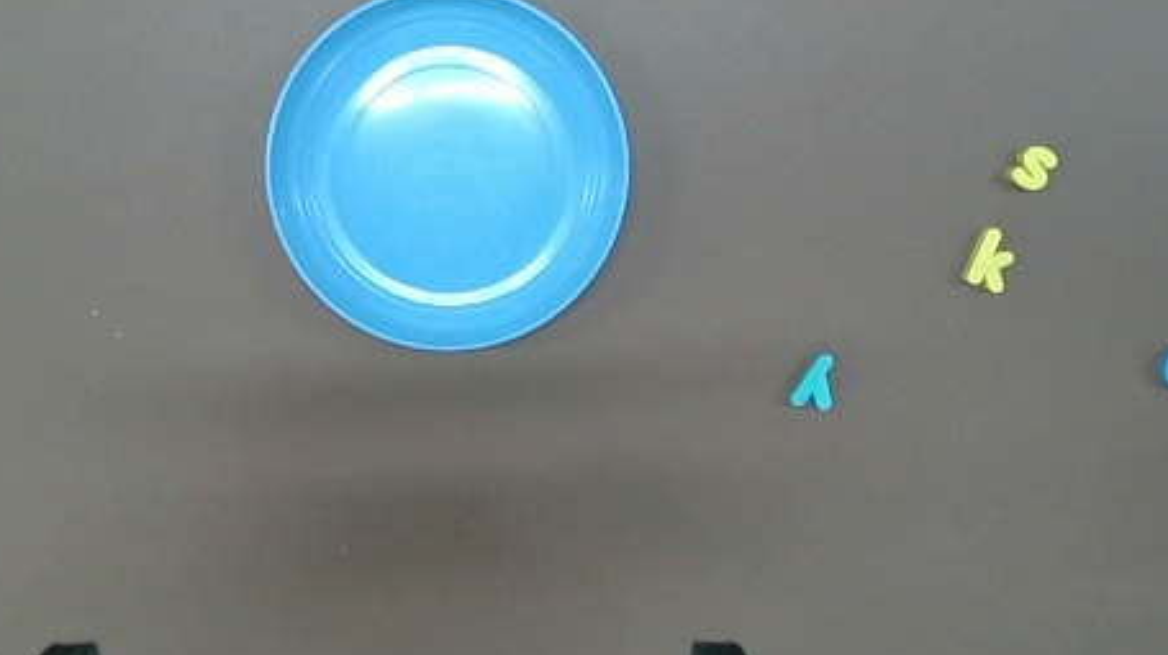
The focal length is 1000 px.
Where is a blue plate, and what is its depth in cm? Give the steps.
Location: (445, 142)
Edge pixels: (268, 168), (627, 168)
Size in the image = 627 − 268 = 359 px
True size ≈ 19.6 cm
Distance from the camera = focal length × true size / size in the image = 1000 × 19.6 / 359 = 54.6 cm
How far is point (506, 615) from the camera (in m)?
0.600
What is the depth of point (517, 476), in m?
0.588
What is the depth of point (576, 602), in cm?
59.8
